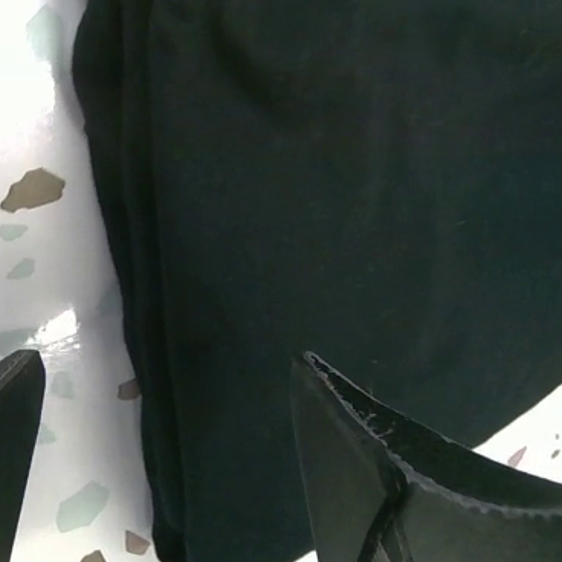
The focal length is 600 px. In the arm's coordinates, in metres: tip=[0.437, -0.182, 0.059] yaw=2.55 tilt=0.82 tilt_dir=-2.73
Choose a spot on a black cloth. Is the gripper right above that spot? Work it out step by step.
Black cloth: at (338, 96)
Spot straight below the gripper: (95, 317)
Gap right in the picture ≈ 0.064 m
Gap up in the picture ≈ 0.067 m
Picture right, in the arm's axes = (cos(yaw), sin(yaw)) = (cos(2.55), sin(2.55)) = (-0.830, 0.558)
Picture up, in the arm's axes = (-sin(yaw), cos(yaw)) = (-0.558, -0.830)
Move = gap right * picture right + gap up * picture up = 0.064 * (-0.830, 0.558) + 0.067 * (-0.558, -0.830) = (-0.091, -0.020) m
Goal = tip + move = (0.437, -0.182) + (-0.091, -0.020) = (0.346, -0.202) m
Length of the move = sqrt((-0.091)^2 + (-0.020)^2) = 0.093 m
Lined up (within 0.02 m)? 0.093 >= 0.02, so no
